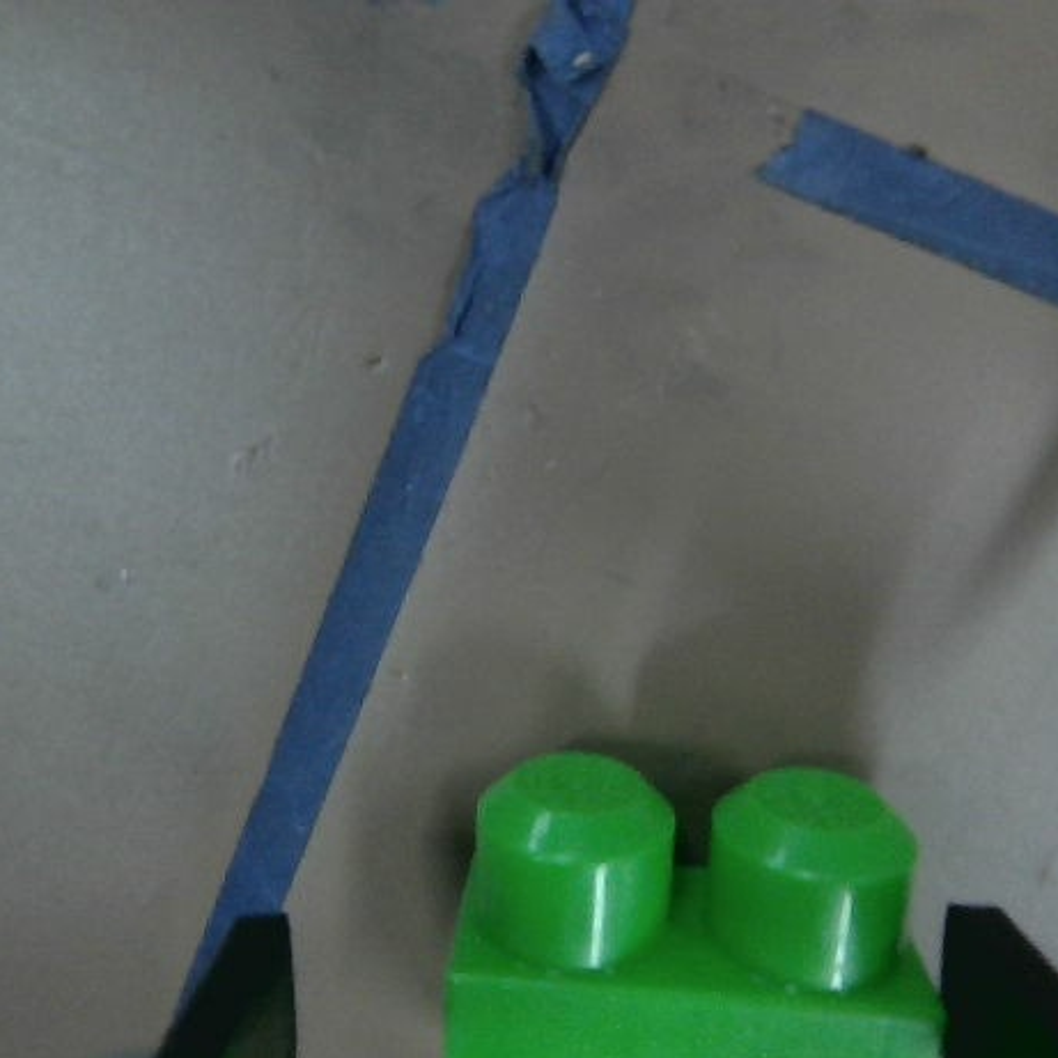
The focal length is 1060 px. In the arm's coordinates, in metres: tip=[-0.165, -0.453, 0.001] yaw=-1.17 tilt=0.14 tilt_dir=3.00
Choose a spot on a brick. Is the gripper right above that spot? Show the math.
Brick: pixel (694, 944)
Where the gripper would land: (613, 942)
Offset right in the image ≈ 0.011 m
Offset up in the image ≈ 0.011 m
Image right, in the arm's axes = (cos(yaw), sin(yaw)) = (cos(-1.17), sin(-1.17)) = (0.390, -0.921)
Image up, in the arm's axes = (-sin(yaw), cos(yaw)) = (0.921, 0.390)
Move = offset right × image right + offset up × image up = 0.011 × (0.390, -0.921) + 0.011 × (0.921, 0.390) = (0.014, -0.006) m
Target = tip + move = (-0.165, -0.453) + (0.014, -0.006) = (-0.151, -0.459) m
Length of the move = √(0.014² + (-0.006)²) = 0.015 m
Lined up (within 0.02 m)? 0.015 < 0.02, so yes
